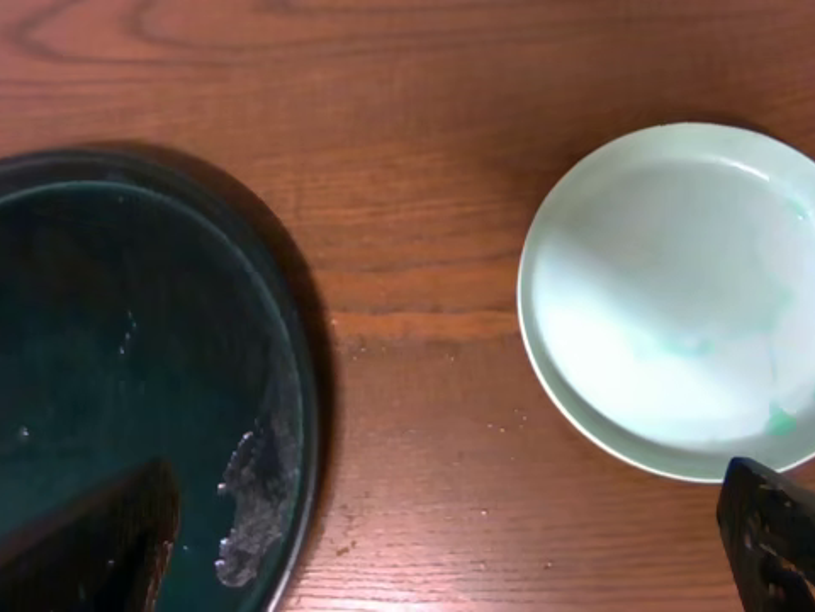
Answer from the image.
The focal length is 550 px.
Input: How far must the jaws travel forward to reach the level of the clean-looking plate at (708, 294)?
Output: 21 centimeters
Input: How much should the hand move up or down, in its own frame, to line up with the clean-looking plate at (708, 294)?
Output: Down 5 centimeters
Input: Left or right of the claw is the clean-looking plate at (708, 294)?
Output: Right
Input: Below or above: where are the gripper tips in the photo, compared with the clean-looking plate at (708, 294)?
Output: Below
